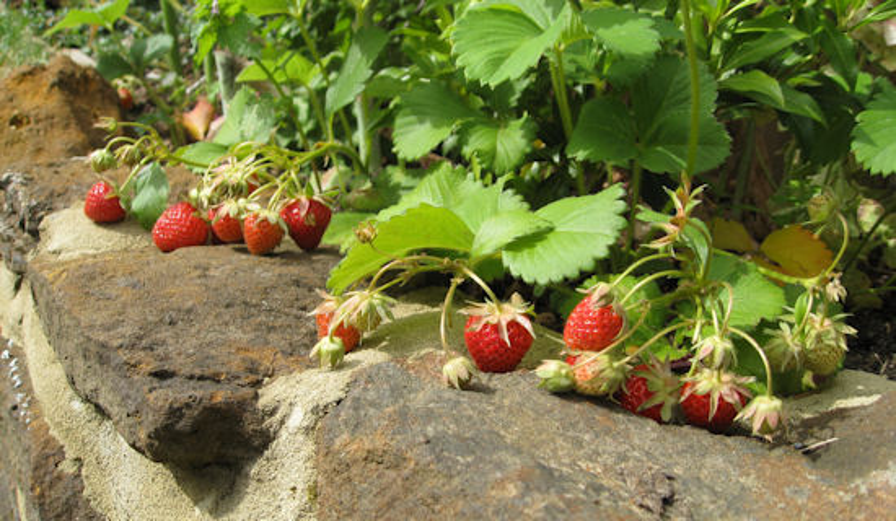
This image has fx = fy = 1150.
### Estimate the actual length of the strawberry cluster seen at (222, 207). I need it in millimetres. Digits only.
118

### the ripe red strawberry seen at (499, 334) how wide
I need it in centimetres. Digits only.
2.5

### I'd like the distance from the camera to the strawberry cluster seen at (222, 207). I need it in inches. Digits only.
21.6

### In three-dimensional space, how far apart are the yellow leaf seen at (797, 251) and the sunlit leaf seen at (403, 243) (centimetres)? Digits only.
19.1

